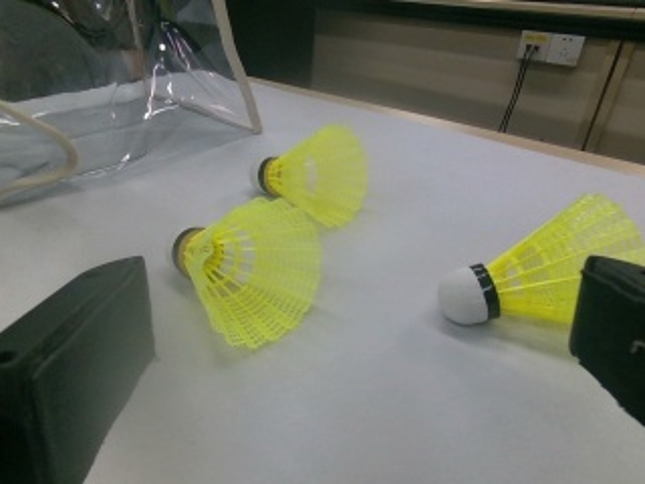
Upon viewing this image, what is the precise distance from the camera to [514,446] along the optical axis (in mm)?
156

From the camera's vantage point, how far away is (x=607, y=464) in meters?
0.15

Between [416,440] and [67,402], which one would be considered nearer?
[67,402]

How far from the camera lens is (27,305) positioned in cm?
21.0

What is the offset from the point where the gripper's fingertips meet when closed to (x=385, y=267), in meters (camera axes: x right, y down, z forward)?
(0.027, 0.008, 0.136)

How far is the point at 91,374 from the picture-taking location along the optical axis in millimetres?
61

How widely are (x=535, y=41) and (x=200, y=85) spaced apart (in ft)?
4.35

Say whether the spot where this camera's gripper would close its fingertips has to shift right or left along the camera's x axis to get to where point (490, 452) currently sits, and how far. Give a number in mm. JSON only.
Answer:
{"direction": "right", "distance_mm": 50}

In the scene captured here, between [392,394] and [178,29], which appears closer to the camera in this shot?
[392,394]

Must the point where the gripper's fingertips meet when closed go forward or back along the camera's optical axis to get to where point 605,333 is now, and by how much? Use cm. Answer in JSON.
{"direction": "back", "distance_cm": 3.4}

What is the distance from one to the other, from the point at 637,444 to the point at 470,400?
0.06 m

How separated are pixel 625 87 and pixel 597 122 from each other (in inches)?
4.57

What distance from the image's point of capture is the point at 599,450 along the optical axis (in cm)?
15.5

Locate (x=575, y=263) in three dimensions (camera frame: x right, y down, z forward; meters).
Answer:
(0.107, 0.009, 0.184)

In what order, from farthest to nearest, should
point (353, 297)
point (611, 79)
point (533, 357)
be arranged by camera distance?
point (611, 79), point (353, 297), point (533, 357)

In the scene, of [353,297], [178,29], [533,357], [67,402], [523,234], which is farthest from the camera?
[178,29]

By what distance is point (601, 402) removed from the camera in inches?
6.82

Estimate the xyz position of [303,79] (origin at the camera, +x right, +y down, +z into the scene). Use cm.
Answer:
(-6.3, -53.0, 142.8)

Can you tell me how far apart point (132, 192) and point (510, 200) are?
10.93 inches

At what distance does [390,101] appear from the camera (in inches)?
68.25

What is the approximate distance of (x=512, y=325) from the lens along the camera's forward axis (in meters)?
0.21

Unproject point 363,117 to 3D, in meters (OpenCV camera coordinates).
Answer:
(0.046, -0.138, 0.489)

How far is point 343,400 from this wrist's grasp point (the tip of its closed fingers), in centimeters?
8.0

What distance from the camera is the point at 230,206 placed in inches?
11.98

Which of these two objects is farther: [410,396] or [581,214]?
[581,214]

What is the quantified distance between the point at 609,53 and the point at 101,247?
1.50 meters

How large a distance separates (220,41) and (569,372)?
0.35 metres
